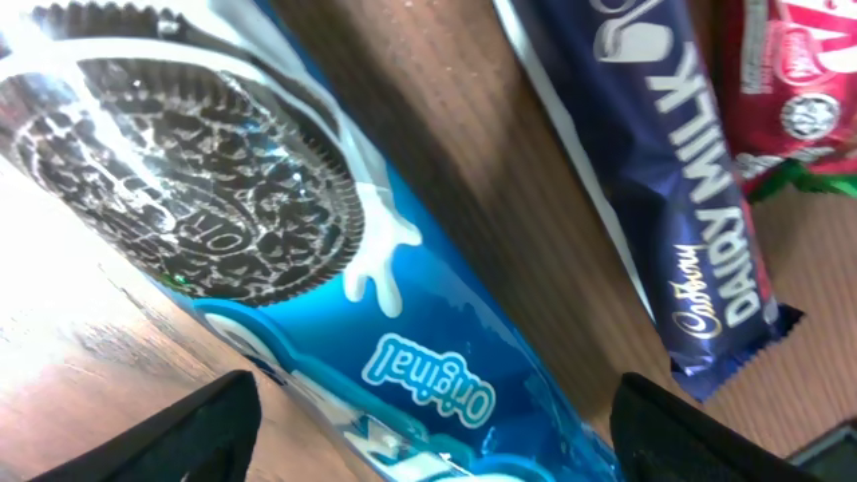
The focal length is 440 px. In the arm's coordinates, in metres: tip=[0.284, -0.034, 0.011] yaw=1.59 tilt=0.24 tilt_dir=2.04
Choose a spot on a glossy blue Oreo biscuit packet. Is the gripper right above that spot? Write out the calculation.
Glossy blue Oreo biscuit packet: pixel (401, 334)
Where the gripper would land: (427, 395)
Error right in the picture ≈ -0.008 m
Error up in the picture ≈ 0.025 m
Picture right, in the arm's axes = (cos(yaw), sin(yaw)) = (cos(1.59), sin(1.59)) = (-0.019, 1.000)
Picture up, in the arm's axes = (-sin(yaw), cos(yaw)) = (-1.000, -0.019)
Move = error right × picture right + error up × picture up = -0.008 × (-0.019, 1.000) + 0.025 × (-1.000, -0.019) = (-0.025, -0.008) m
Target = tip + move = (0.284, -0.034) + (-0.025, -0.008) = (0.259, -0.042) m
Distance to move = √((-0.025)² + (-0.008)²) = 0.026 m
Lined up (within 0.02 m)? 0.026 ≥ 0.02, so no
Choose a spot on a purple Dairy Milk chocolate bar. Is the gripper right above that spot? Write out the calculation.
Purple Dairy Milk chocolate bar: pixel (683, 201)
Where the gripper would land: (427, 395)
Error right in the picture ≈ 0.055 m
Error up in the picture ≈ 0.042 m
Picture right, in the arm's axes = (cos(yaw), sin(yaw)) = (cos(1.59), sin(1.59)) = (-0.019, 1.000)
Picture up, in the arm's axes = (-sin(yaw), cos(yaw)) = (-1.000, -0.019)
Move = error right × picture right + error up × picture up = 0.055 × (-0.019, 1.000) + 0.042 × (-1.000, -0.019) = (-0.043, 0.054) m
Target = tip + move = (0.284, -0.034) + (-0.043, 0.054) = (0.241, 0.020) m
Distance to move = √((-0.043)² + 0.054²) = 0.069 m
Lined up (within 0.02 m)? 0.069 ≥ 0.02, so no
